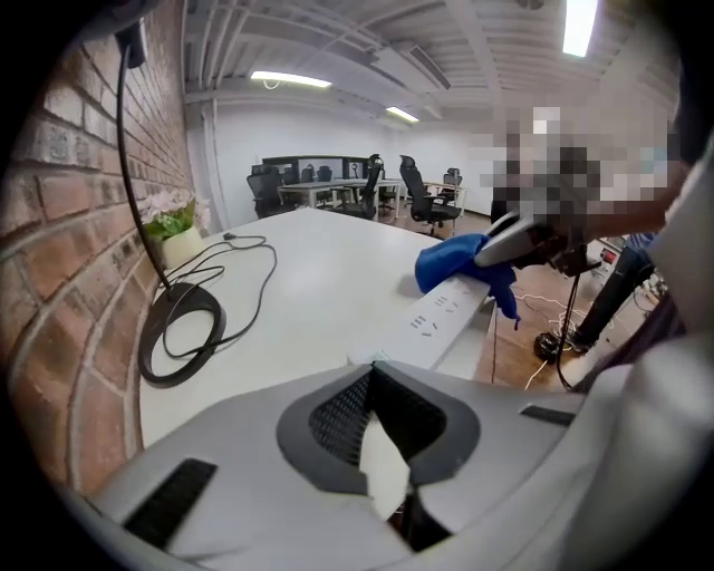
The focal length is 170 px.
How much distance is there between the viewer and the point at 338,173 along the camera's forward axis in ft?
12.85

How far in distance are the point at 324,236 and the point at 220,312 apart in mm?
298

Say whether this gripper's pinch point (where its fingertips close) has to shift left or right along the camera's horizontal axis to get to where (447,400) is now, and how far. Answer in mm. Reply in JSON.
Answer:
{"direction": "right", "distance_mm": 21}

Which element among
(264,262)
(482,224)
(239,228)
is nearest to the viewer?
(264,262)

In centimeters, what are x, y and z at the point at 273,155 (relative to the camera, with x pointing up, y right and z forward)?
(251.2, -199.0, 271.1)

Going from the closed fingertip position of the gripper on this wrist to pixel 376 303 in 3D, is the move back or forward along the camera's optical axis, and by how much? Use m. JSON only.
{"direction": "forward", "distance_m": 0.110}

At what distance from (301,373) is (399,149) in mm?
6140

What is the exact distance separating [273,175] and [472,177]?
4681 mm

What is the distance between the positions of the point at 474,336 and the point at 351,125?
5333 mm

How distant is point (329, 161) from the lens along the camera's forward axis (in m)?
3.63

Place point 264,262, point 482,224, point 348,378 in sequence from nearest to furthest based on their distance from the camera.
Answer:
point 348,378
point 264,262
point 482,224

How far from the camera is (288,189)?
2.35 metres

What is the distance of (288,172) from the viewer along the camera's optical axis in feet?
10.25

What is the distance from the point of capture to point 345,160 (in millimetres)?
3838

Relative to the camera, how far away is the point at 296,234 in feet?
1.43

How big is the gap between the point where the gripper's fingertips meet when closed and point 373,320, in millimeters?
86

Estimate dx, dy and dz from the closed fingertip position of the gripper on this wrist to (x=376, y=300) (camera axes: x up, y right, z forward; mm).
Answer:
(23, 0, 116)

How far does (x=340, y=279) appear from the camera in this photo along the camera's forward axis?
10.37 inches

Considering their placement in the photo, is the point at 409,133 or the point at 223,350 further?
the point at 409,133

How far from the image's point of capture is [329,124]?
3.16 meters

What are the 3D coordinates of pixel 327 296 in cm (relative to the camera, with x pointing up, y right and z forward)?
(-2.5, -6.1, 22.9)

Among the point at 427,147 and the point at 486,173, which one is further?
the point at 427,147

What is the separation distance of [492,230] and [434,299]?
0.496 ft

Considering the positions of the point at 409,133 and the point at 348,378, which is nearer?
the point at 348,378

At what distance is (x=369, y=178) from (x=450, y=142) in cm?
385.4

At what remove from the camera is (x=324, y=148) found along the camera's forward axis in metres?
3.38

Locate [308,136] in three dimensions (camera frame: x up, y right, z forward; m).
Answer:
(3.194, -1.412, 3.001)
